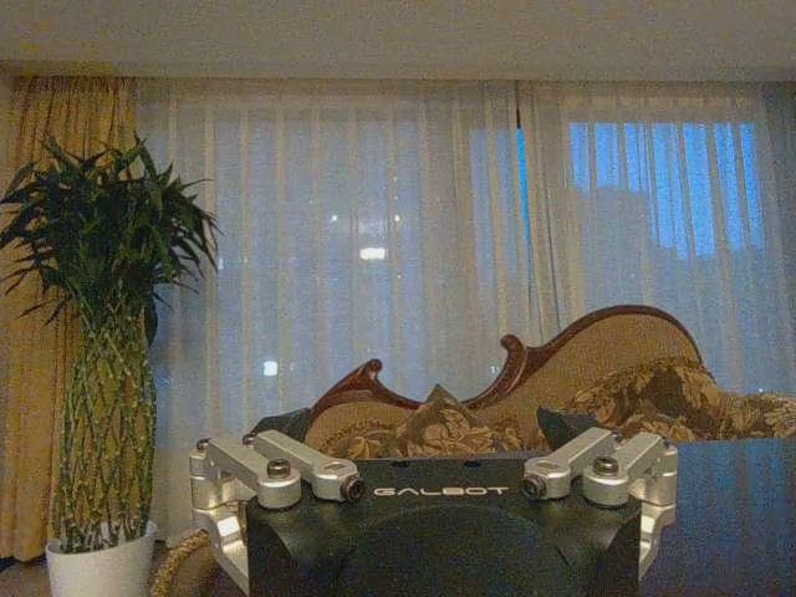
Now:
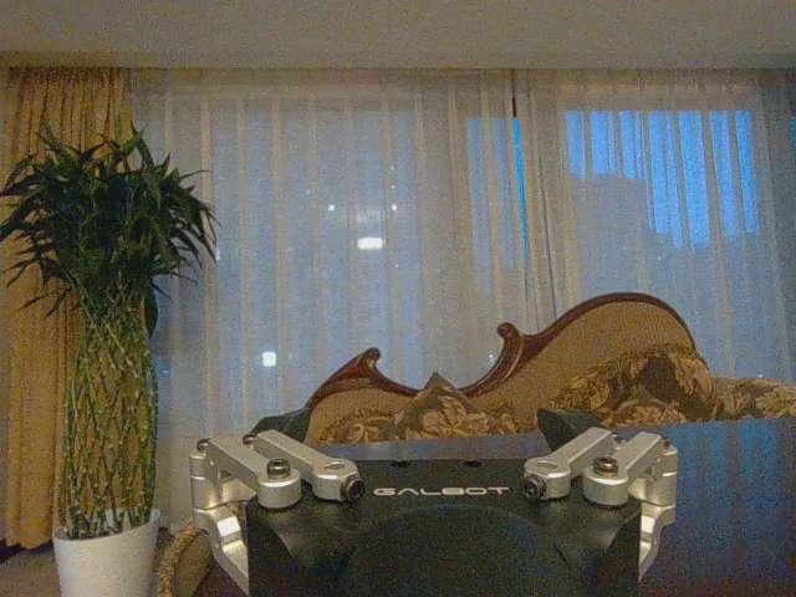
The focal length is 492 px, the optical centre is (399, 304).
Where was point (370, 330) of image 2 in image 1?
[371, 341]
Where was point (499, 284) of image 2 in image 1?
[502, 295]
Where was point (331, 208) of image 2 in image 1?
[334, 218]
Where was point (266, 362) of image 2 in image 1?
[267, 373]
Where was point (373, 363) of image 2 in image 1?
[375, 375]
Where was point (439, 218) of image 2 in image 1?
[442, 229]
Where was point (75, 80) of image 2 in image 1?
[79, 89]
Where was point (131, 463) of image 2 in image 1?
[127, 475]
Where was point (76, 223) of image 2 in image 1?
[77, 230]
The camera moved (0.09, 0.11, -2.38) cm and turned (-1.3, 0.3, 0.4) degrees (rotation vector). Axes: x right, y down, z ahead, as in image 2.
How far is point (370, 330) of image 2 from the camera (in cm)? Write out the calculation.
Match in image 1: (371, 341)
Lens distortion: small
Corrected for the turn = (371, 341) rotated by (1.3, -0.3, -0.4) degrees = (369, 330)
Shift in x = 369 − 370 = -1 px, too small to triangulate
Depth by eye ≈ 266.3 cm
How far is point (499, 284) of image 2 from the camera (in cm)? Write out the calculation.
Match in image 1: (502, 295)
Lens distortion: small
Corrected for the turn = (502, 295) rotated by (1.3, -0.3, -0.4) degrees = (499, 283)
Shift in y = 283 − 284 = -1 px, too small to triangulate
Depth by eye ≈ 270.1 cm
